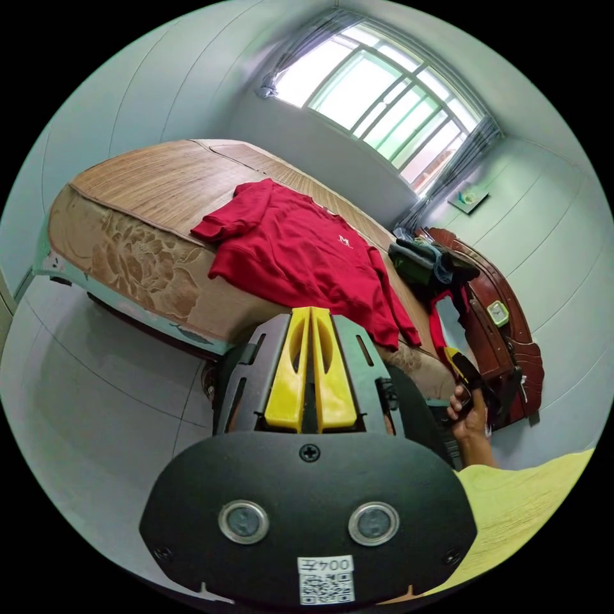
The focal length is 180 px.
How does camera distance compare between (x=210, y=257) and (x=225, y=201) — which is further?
(x=225, y=201)

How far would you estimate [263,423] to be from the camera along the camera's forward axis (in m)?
0.06

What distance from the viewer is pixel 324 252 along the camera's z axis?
0.53m

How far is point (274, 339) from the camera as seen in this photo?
9.4 centimetres

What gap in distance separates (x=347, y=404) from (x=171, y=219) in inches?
17.23

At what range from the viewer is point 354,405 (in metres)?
0.07

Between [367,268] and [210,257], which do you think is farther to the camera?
[367,268]

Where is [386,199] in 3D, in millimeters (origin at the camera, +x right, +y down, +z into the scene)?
(977, -1441, 1923)

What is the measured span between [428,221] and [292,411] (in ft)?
9.09

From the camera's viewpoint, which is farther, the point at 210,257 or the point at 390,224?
the point at 390,224

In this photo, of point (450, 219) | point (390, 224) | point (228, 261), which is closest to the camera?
point (228, 261)

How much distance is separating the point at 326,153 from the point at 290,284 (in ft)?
6.84

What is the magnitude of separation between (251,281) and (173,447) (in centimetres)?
61.4

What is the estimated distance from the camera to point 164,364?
1.735 ft

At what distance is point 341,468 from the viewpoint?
0.136 feet

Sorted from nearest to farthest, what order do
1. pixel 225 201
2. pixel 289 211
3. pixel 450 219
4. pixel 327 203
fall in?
1. pixel 225 201
2. pixel 289 211
3. pixel 327 203
4. pixel 450 219

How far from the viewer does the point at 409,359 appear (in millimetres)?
497

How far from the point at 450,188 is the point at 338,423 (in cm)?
289.9

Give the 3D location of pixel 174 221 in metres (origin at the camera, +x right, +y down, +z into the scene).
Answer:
(-0.279, -0.187, 0.283)

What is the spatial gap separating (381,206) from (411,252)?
5.012 ft

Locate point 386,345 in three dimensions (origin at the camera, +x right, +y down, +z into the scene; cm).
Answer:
(19.7, 8.4, 43.8)

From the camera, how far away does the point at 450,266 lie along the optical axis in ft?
2.83

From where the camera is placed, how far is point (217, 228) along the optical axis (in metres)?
0.32
